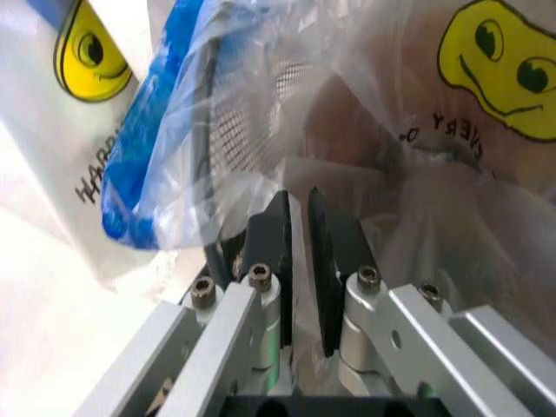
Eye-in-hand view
How distant is pixel x=37, y=154 from pixel x=76, y=236 in mm? Number only.
69

How distant is pixel x=38, y=286 from pixel x=234, y=66 in mm? Number only.
348

How distant is pixel x=115, y=92 from pixel x=60, y=130 in mm? Number only.
53

